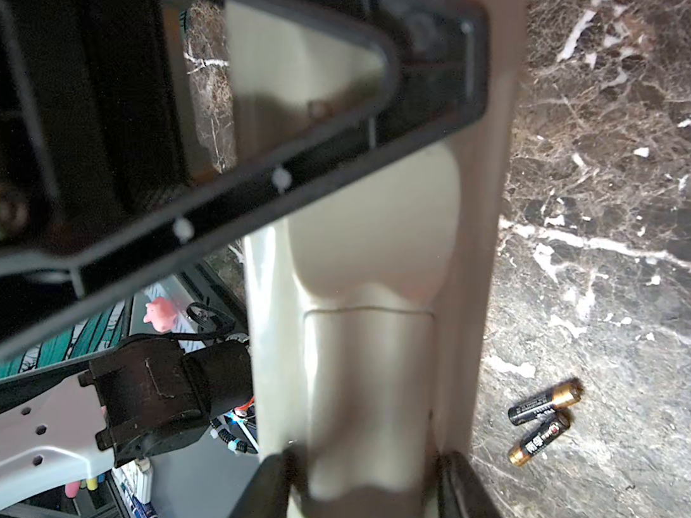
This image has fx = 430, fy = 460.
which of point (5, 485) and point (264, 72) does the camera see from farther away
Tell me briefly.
Point (5, 485) is farther.
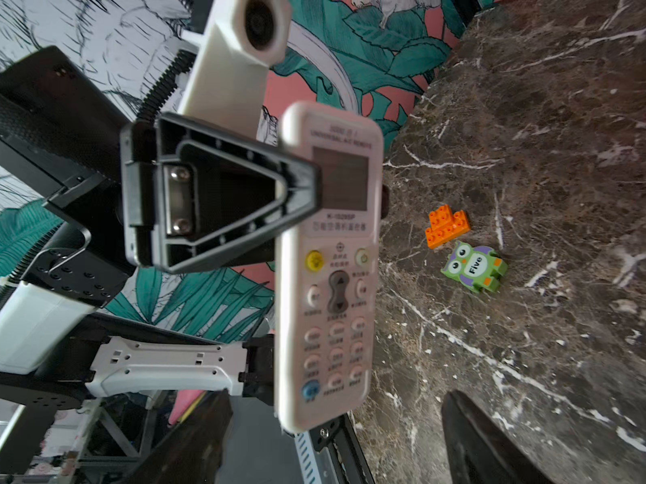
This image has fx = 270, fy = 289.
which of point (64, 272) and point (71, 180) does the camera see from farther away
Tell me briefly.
Point (64, 272) is farther.
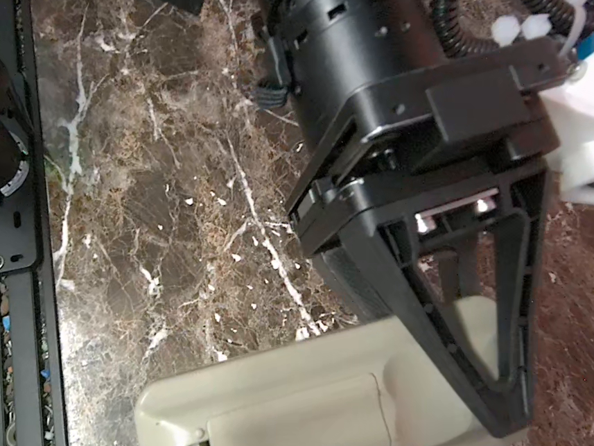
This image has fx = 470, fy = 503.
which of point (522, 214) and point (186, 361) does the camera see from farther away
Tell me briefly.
Point (186, 361) is farther.
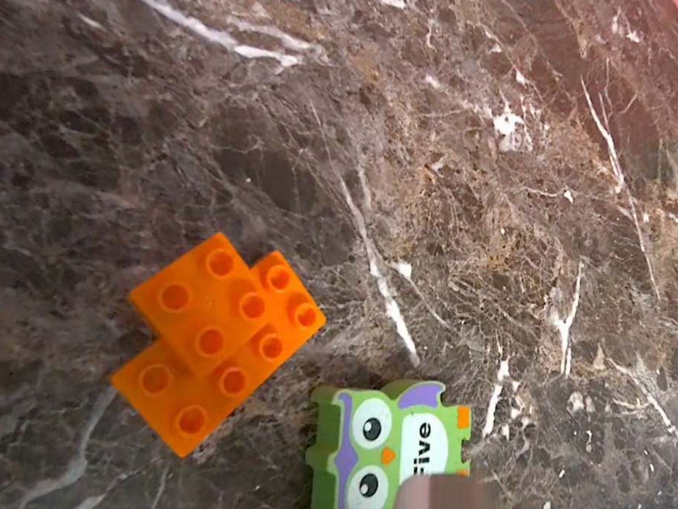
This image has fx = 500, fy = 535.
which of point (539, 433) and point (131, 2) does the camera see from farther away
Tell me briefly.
Point (539, 433) is farther.
